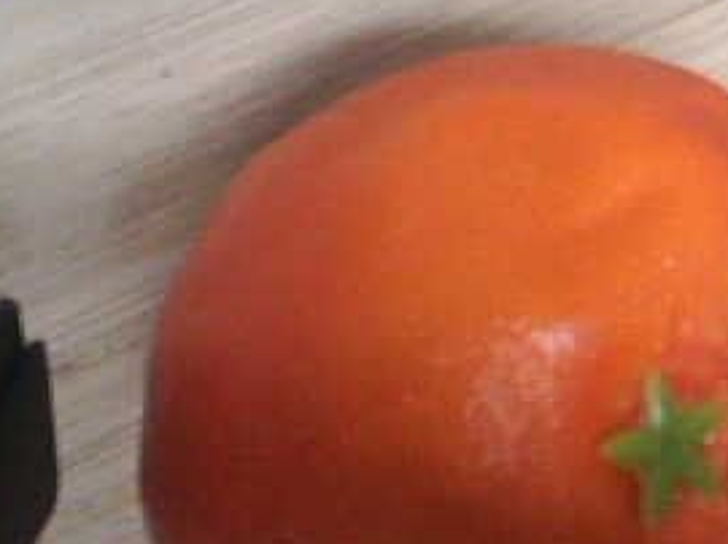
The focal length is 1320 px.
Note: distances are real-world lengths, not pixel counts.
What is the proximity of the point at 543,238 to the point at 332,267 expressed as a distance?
1.7 centimetres

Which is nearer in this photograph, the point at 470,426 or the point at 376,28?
the point at 470,426

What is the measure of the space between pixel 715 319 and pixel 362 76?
6.4 centimetres

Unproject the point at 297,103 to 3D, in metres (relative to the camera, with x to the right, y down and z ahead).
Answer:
(-0.008, -0.019, 0.154)

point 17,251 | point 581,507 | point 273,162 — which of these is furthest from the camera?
point 17,251

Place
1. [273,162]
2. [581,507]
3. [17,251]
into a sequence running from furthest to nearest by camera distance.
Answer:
[17,251] > [273,162] > [581,507]

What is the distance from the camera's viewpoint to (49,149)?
152mm

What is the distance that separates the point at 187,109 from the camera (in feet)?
0.502

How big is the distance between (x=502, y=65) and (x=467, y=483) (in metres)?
0.038

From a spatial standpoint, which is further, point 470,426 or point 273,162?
point 273,162

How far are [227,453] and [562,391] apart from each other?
1.08 inches

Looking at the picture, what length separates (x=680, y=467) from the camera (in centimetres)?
10.2

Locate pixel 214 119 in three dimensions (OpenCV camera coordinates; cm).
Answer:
(-1.7, -1.7, 15.3)

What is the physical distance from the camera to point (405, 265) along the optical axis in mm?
105

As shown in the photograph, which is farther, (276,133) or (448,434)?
(276,133)

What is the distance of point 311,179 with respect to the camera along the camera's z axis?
114 mm

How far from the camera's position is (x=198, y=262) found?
12.3 centimetres

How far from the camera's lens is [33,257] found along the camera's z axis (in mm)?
152

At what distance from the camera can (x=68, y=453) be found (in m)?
0.153

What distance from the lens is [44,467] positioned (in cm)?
10.8

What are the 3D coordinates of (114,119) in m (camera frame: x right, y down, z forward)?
(-0.028, -0.017, 0.152)

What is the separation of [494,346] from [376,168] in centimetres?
1.9
